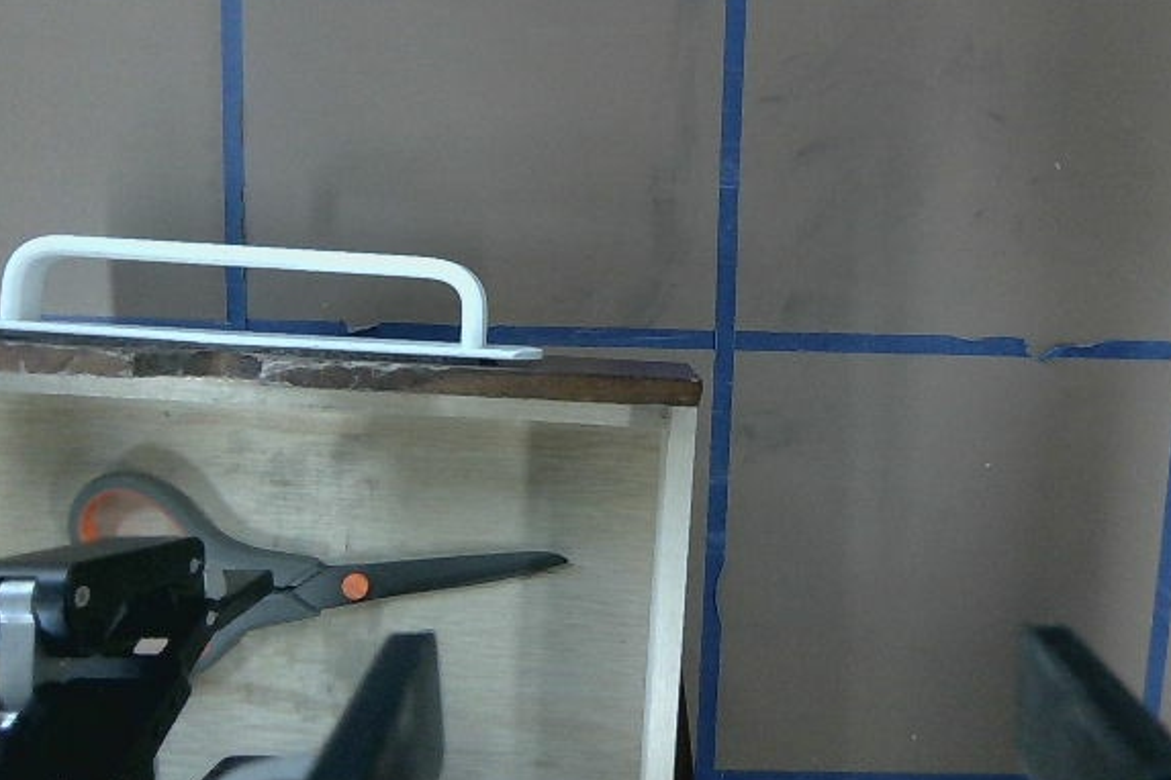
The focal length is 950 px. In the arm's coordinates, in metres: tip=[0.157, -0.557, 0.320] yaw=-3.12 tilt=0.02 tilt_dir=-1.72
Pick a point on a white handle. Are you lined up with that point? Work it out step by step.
White handle: pixel (35, 258)
Spot straight below the gripper: (685, 439)
Gap right in the image ≈ -0.224 m
Gap up in the image ≈ 0.066 m
Image right, in the arm's axes = (cos(yaw), sin(yaw)) = (cos(-3.12), sin(-3.12)) = (-1.000, -0.022)
Image up, in the arm's axes = (-sin(yaw), cos(yaw)) = (0.022, -1.000)
Move = gap right · image right + gap up · image up = -0.224 · (-1.000, -0.022) + 0.066 · (0.022, -1.000) = (0.225, -0.061) m
Goal = tip + move = (0.157, -0.557) + (0.225, -0.061) = (0.382, -0.618) m
Length of the move = √(0.225² + (-0.061)²) = 0.233 m
Lined up (within 0.02 m)? 0.233 ≥ 0.02, so no
